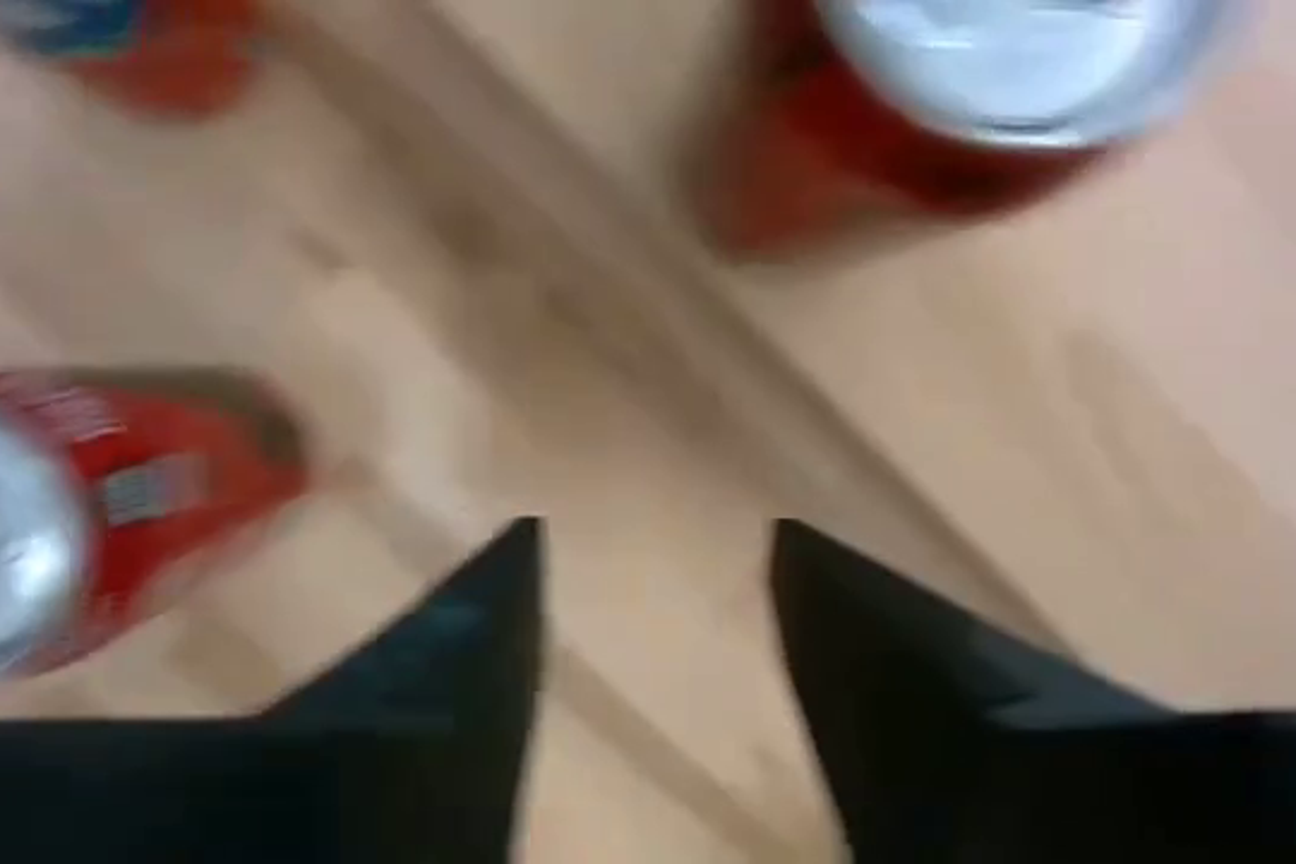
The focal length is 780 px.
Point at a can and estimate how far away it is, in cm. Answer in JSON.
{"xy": [56, 488], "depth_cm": 14.5}
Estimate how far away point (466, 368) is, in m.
0.266
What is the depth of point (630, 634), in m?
0.275
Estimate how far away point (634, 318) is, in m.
0.266
